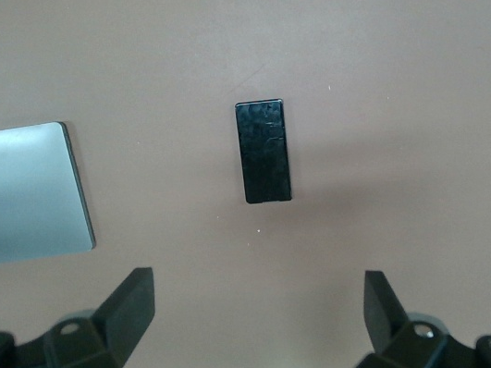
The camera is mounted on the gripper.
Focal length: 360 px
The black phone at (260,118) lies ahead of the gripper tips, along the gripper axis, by 15.3 in.
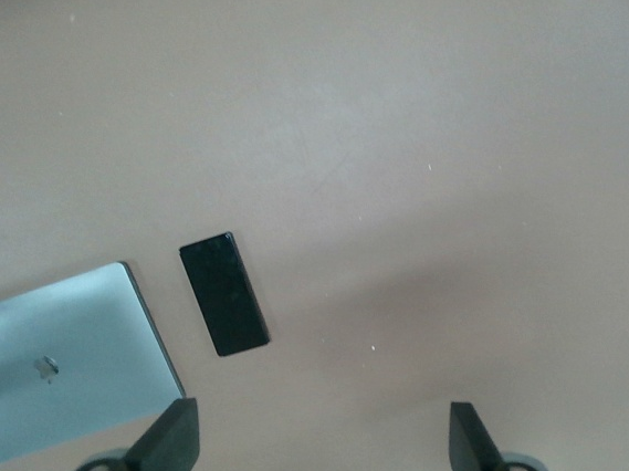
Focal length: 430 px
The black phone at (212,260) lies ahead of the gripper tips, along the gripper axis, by 15.4 in.
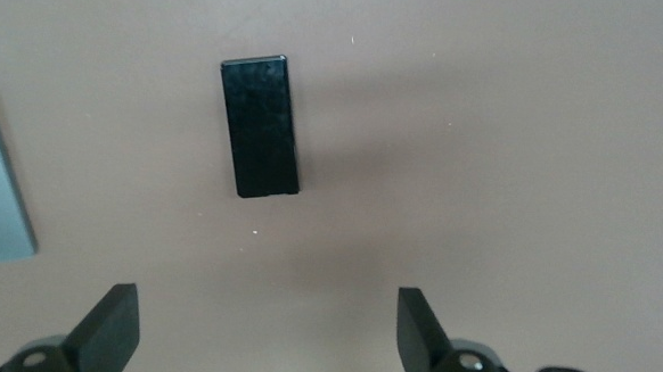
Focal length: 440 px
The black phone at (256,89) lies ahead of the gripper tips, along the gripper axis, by 12.8 in.
